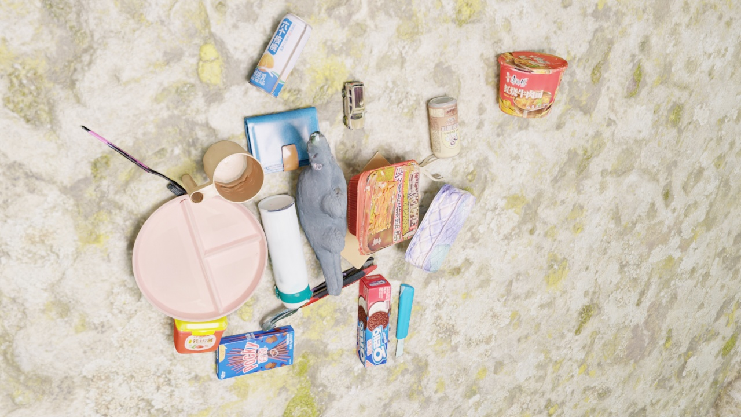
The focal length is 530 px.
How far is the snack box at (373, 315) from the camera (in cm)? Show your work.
Edges: (375, 274), (370, 366)
Real size ≈ 20.5 cm
Size in pixels = √((375 - 370)² + (366 - 274)²) = 92 px
Depth = focal length · real size / size in pixels = 530 · 20.5 / 92 = 118.1 cm
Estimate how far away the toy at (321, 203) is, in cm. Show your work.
Edges: (327, 142), (327, 291)
Real size ≈ 27.3 cm
Size in pixels = 291 - 142 = 149 px
Depth = focal length · real size / size in pixels = 530 · 27.3 / 149 = 97.1 cm
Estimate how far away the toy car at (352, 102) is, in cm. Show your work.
Edges: (353, 80), (355, 129)
Real size ≈ 9.2 cm
Size in pixels = √((355 - 353)² + (129 - 80)²) = 49 px
Depth = focal length · real size / size in pixels = 530 · 9.2 / 49 = 99.5 cm
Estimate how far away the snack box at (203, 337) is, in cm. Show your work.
Edges: (173, 330), (226, 328)
Real size ≈ 9.9 cm
Size in pixels = √((226 - 173)² + (330 - 328)²) = 53 px
Depth = focal length · real size / size in pixels = 530 · 9.9 / 53 = 99.0 cm
